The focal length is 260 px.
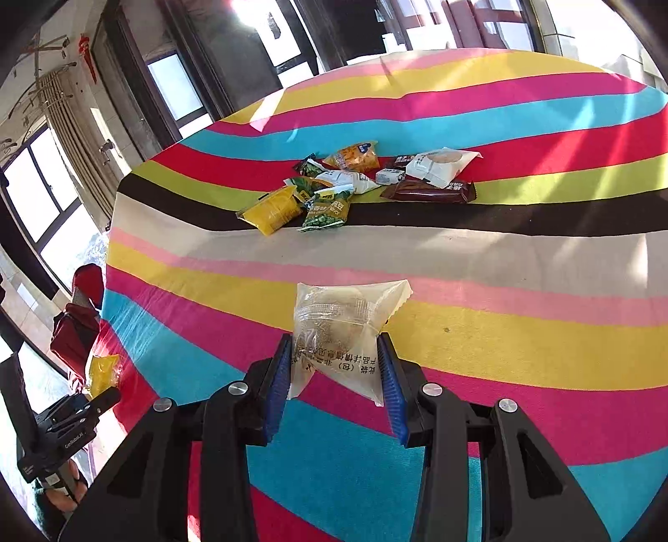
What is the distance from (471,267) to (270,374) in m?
0.153

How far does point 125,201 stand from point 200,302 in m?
0.291

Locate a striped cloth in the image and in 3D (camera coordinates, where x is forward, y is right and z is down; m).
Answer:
[502,267], at (0.157, 0.120, -0.007)

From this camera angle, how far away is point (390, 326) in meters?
0.159

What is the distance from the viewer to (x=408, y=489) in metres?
0.087

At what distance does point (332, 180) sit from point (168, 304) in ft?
0.857

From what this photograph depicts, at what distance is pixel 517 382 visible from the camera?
103 mm

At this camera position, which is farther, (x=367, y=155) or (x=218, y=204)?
(x=218, y=204)

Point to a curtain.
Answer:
[79,125]

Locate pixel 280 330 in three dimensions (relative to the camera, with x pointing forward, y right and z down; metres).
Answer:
(0.188, -0.041, 0.041)

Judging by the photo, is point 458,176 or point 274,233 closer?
point 458,176

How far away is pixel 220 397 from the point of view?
69 millimetres

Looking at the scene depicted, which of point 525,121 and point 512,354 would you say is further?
point 525,121

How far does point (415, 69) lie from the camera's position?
0.273m

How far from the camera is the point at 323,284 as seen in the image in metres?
0.209

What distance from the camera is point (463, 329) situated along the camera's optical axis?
0.455 ft

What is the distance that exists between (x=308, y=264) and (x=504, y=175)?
0.231 meters

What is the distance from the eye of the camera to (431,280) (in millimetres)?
173

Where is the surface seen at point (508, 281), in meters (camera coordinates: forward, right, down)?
(0.148, 0.119, 0.003)
